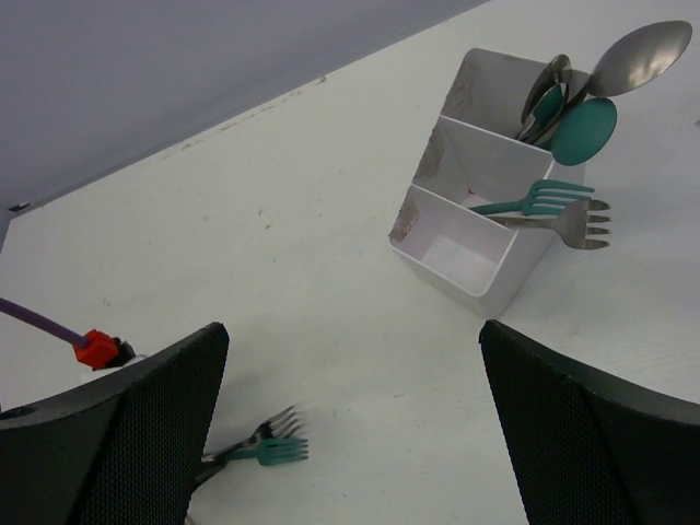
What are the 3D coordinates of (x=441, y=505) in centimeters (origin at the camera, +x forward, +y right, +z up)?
(32.7, 6.3, -18.1)

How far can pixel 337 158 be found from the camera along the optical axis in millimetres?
506

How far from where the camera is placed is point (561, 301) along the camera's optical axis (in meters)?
0.347

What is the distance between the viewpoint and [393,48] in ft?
1.759

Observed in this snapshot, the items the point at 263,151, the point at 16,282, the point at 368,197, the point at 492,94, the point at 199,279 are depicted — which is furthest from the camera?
the point at 16,282

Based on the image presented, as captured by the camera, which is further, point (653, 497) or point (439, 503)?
point (439, 503)

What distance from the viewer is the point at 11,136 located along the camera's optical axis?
0.661 meters

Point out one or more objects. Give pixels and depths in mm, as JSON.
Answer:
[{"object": "teal fork", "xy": [536, 200], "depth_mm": 264}, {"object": "red connector", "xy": [98, 348], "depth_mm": 275}, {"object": "white three-compartment container", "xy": [438, 175], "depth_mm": 356}]

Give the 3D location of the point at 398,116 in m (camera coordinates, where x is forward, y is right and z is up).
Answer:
(0.492, 0.046, 0.175)

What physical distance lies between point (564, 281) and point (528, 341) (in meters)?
0.262

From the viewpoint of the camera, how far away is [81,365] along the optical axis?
55.6 cm

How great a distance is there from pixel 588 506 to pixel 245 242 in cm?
47.7

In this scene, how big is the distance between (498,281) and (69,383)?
1.818ft

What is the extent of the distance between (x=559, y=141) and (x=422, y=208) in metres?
0.124

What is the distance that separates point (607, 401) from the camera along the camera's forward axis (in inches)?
3.02

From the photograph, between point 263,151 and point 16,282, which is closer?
point 263,151

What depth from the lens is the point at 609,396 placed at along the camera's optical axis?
8.0 centimetres

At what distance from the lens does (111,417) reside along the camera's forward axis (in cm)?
7.8
